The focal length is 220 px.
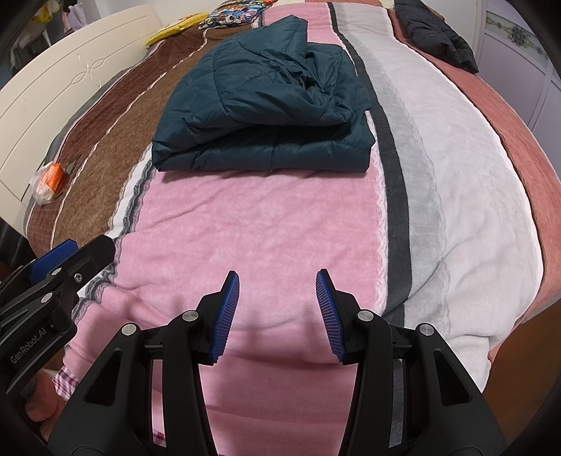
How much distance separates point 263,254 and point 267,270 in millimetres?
18

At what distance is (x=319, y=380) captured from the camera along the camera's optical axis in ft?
0.521

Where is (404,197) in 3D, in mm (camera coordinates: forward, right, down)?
(242, 160, -42)

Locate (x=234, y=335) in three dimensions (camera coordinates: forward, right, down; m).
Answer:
(0.188, -0.043, 0.100)

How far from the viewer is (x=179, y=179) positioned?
0.972 feet

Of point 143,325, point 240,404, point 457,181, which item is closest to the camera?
point 240,404

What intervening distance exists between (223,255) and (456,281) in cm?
26.8

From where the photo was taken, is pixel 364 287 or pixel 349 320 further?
pixel 364 287

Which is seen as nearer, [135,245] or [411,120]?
[135,245]

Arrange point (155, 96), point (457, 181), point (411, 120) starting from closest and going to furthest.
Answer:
point (457, 181), point (411, 120), point (155, 96)

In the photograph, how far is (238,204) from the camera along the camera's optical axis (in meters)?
0.261

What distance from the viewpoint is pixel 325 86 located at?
24.0cm

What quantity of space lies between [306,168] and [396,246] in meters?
0.138

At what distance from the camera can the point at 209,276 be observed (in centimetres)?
21.9

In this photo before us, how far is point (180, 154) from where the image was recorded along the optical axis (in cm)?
25.2

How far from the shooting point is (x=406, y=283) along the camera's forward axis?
0.193 m

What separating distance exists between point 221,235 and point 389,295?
0.194 meters

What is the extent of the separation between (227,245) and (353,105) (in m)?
0.247

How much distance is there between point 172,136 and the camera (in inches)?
8.79

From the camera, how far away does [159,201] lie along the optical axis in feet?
0.929

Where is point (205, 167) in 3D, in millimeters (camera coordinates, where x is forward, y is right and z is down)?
(262, -95, -82)

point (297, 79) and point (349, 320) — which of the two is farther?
point (297, 79)

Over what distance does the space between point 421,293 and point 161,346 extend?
9.04 inches
